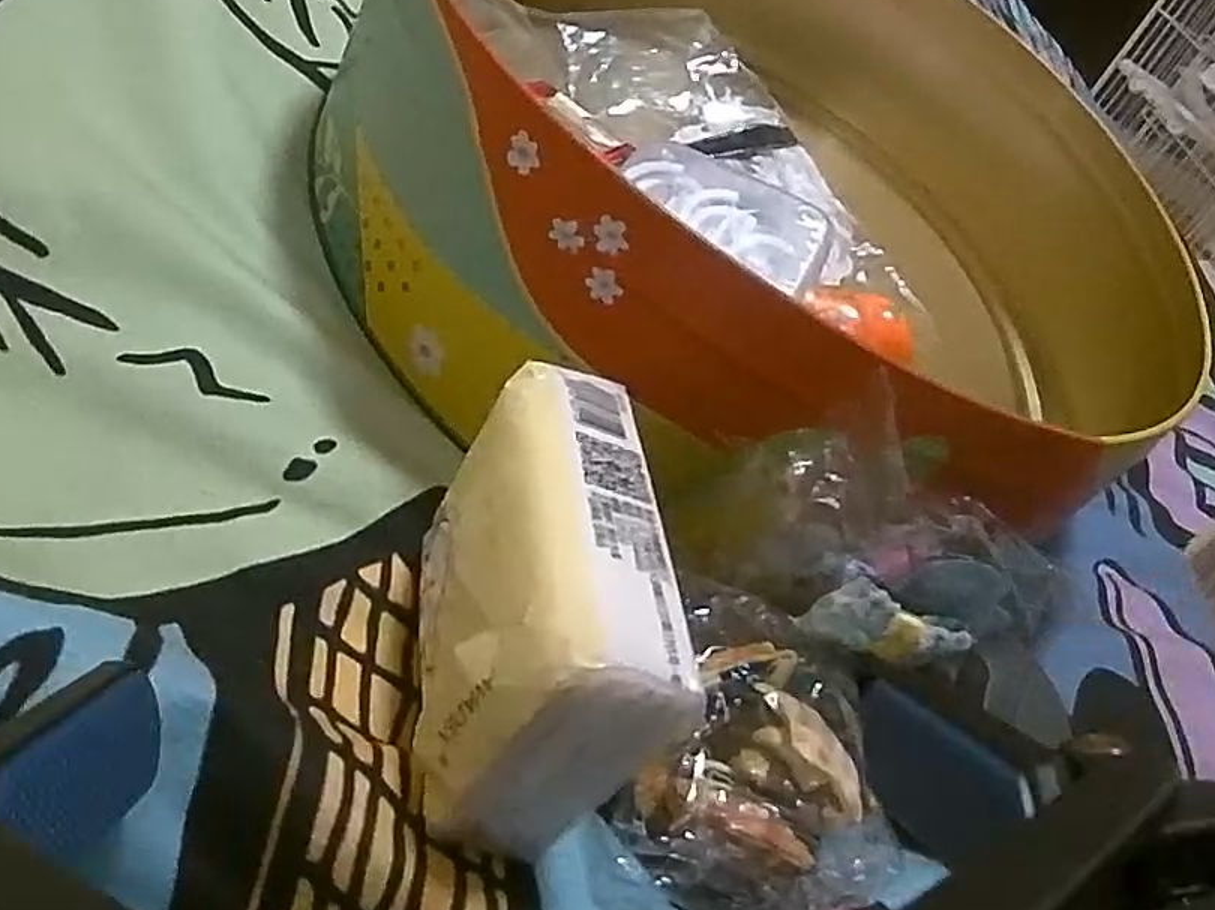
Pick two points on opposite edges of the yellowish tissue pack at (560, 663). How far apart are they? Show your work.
Real span: about 8.2 cm
Opposite edges: (552, 841), (574, 374)
Span in the image = sqrt((574 - 552)^2 + (841 - 374)^2) = 468 px
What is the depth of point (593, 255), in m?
0.214
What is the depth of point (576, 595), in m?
0.162
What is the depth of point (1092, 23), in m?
2.381
